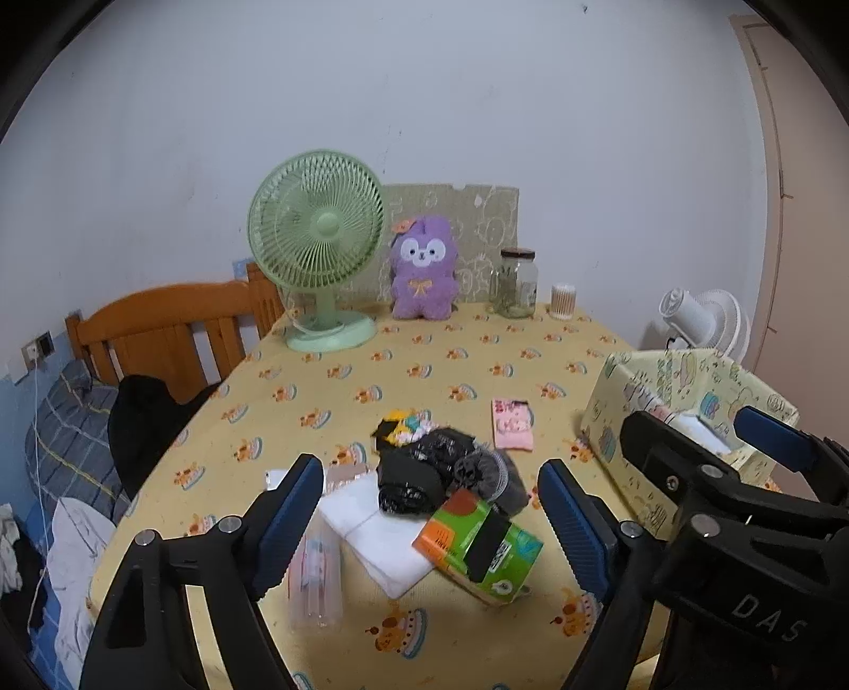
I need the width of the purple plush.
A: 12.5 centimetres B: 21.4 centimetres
A: 12.5 centimetres
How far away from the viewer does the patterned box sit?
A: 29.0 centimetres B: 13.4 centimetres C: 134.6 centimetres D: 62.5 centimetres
A: 29.0 centimetres
